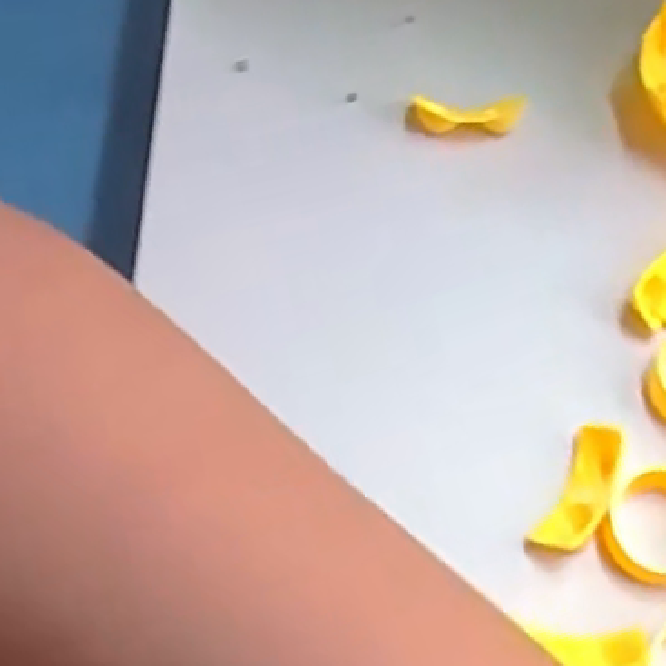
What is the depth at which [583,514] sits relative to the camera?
0.844ft

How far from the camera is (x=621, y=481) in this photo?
262 mm

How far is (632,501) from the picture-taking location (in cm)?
27.0

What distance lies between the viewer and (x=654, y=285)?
0.937 ft

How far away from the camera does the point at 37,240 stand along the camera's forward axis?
24.4 cm

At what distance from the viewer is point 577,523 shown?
0.26 m
